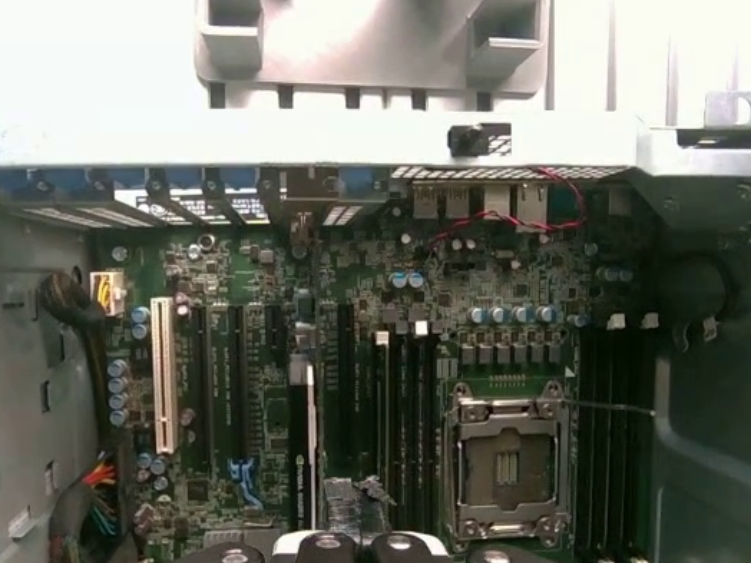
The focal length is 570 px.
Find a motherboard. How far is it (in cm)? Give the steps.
Location: (374, 374)
Edge pixels: (109, 379), (595, 372)
Size in pixels = √((595 - 109)² + (379 - 372)²) = 486 px
Real size ≈ 28.2 cm
Depth = focal length · real size / size in pixels = 570 · 28.2 / 486 = 33.1 cm
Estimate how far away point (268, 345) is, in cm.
32.0
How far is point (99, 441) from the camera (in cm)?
31.9
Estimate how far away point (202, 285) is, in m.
0.318
